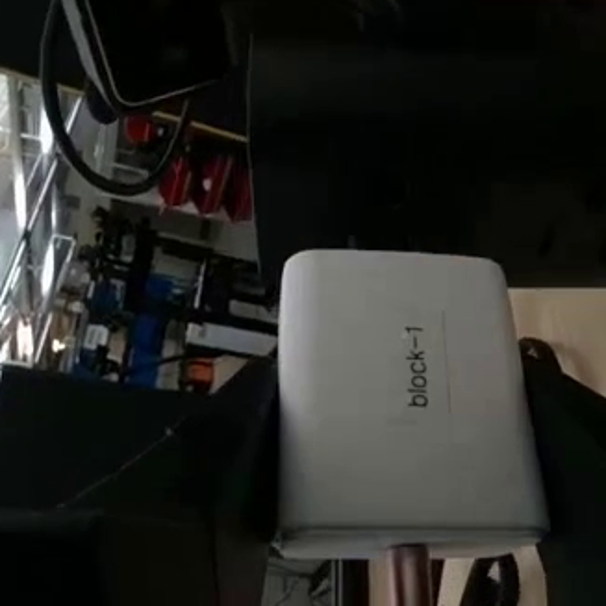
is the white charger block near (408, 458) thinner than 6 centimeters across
Yes
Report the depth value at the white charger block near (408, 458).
8.2 centimeters
